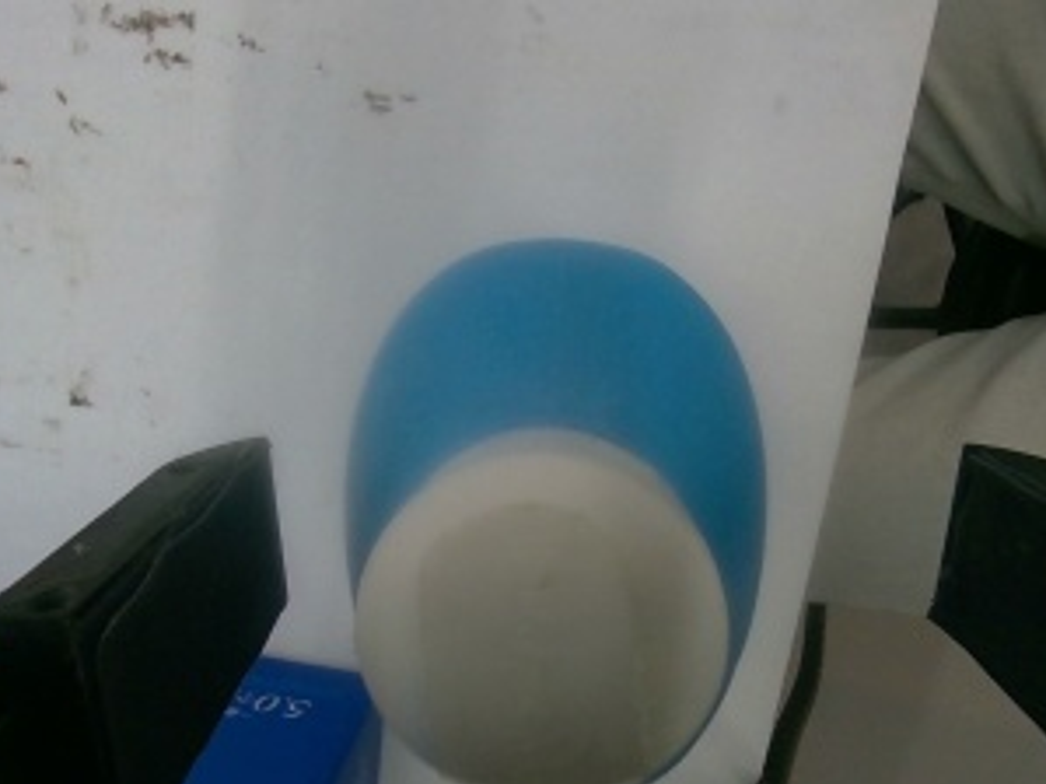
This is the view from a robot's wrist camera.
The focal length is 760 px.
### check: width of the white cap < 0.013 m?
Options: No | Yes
No

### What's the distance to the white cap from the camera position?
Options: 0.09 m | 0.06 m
0.06 m

